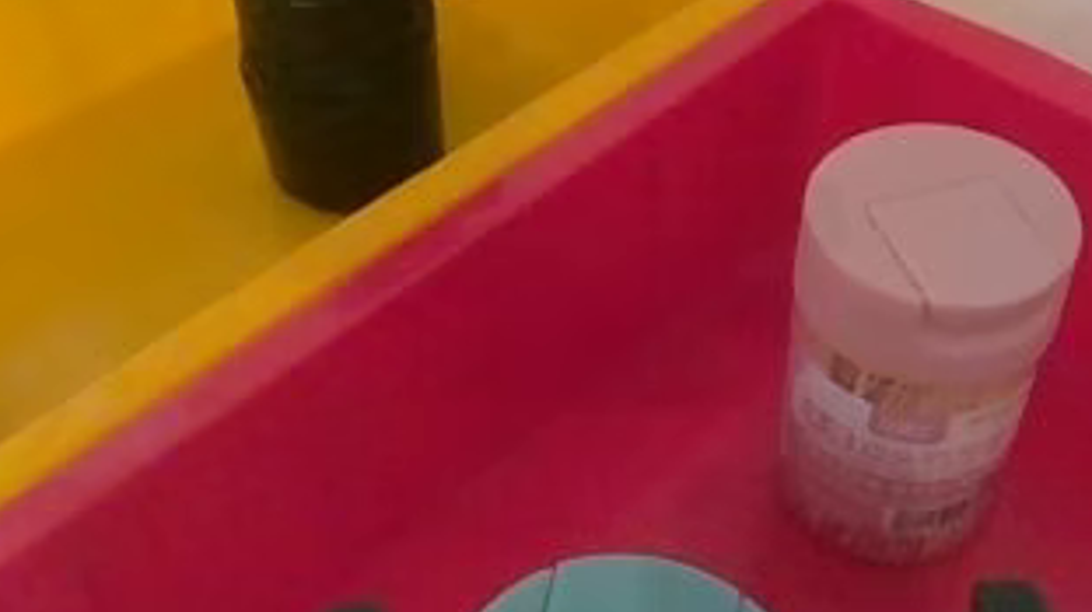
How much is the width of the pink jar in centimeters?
Roughly 4 centimetres.
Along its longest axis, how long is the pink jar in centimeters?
Roughly 9 centimetres.
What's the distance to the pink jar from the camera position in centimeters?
Roughly 24 centimetres.
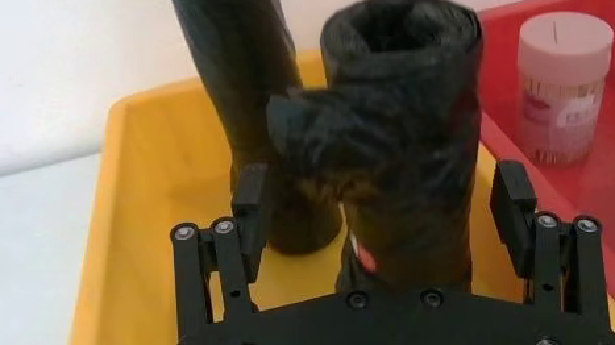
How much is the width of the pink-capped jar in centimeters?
Roughly 5 centimetres.
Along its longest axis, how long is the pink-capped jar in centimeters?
Roughly 9 centimetres.
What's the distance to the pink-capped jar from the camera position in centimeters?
Roughly 29 centimetres.
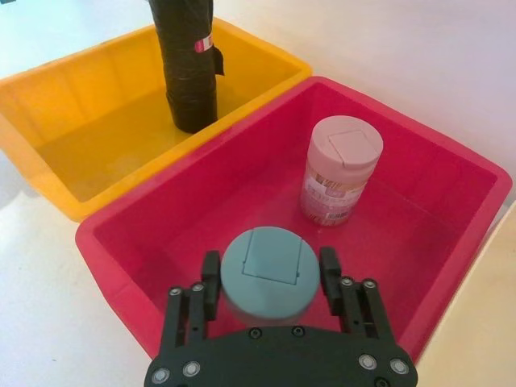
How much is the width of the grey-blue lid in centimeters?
Roughly 5 centimetres.
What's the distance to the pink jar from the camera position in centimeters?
Roughly 21 centimetres.
